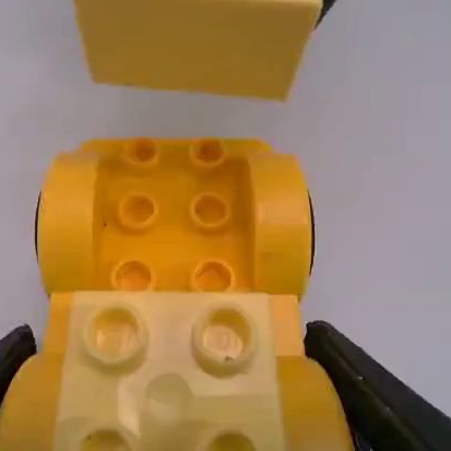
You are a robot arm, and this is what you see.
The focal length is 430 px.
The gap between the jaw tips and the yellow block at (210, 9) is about 0.071 m.
